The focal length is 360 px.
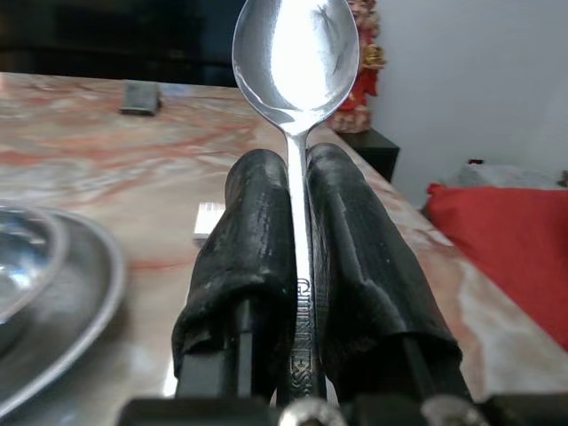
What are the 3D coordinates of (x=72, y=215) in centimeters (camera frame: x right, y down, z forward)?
(-15.5, 0.5, 26.2)

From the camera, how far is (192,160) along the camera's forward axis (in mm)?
469

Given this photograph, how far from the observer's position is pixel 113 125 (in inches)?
21.64

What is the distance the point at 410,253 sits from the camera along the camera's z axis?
0.222 ft

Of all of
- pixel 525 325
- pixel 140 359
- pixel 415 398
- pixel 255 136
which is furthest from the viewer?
pixel 255 136

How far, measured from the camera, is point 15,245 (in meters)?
0.226

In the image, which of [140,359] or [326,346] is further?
[140,359]

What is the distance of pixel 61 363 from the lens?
165mm

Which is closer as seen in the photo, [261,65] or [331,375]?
[331,375]

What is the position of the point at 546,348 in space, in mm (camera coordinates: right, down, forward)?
(183, 98, 249)

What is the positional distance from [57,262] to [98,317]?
0.134 ft

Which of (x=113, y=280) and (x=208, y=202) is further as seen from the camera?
(x=208, y=202)

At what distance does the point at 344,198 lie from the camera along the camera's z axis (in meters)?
0.071

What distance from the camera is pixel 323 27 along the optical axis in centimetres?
11.6

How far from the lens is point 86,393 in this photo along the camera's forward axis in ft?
0.608

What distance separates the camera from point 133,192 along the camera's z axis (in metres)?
0.375

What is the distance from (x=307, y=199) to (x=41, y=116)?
612mm

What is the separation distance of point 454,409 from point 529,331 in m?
0.264

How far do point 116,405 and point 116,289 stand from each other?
6.3 cm

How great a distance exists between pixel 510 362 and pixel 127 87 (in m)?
0.654

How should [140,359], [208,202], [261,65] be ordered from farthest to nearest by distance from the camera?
1. [208,202]
2. [140,359]
3. [261,65]

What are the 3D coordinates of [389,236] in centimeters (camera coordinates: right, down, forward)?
(1.9, 0.5, 6.6)

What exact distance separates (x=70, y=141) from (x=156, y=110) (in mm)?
183
